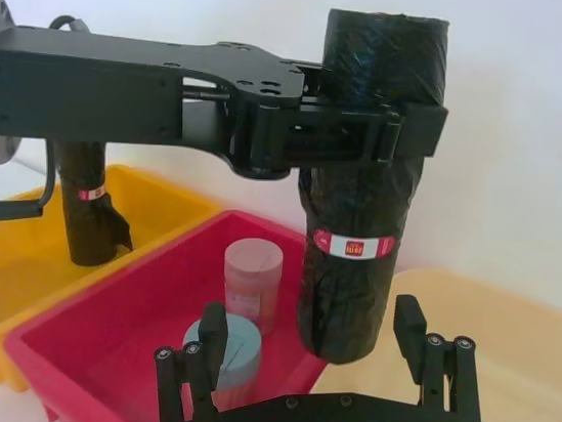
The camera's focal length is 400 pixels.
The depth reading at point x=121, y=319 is 33.7 cm.
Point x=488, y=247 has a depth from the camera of 33.5 cm.
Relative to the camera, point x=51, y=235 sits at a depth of 45.6 cm.
